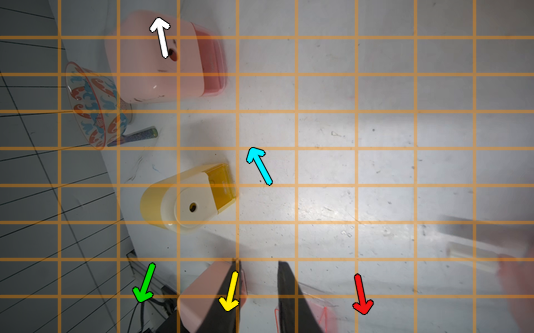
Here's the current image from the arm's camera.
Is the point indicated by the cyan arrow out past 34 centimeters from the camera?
no
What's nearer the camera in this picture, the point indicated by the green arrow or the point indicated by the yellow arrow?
the point indicated by the yellow arrow
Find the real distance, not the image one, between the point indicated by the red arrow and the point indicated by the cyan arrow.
18.2 centimeters
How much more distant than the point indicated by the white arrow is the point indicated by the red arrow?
4.6 centimeters
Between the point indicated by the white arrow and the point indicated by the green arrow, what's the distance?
77.9 centimeters
